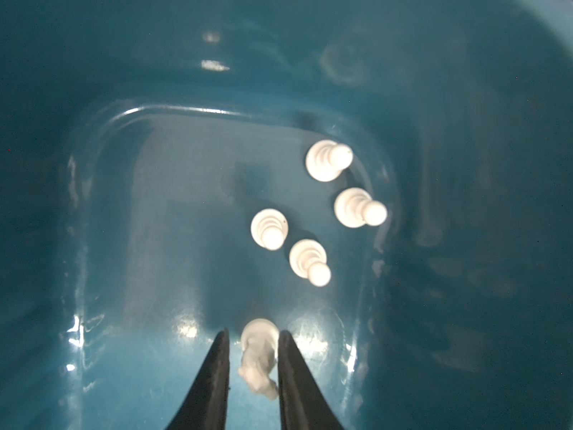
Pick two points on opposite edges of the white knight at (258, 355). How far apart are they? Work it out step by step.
Real size ≈ 3.2 cm
Edges: (258, 394), (259, 318)
Size in pixels = √((259 − 258)² + (394 − 318)²) = 76 px
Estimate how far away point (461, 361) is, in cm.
7.1
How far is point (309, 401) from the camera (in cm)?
6.1
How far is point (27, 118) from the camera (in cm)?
8.0
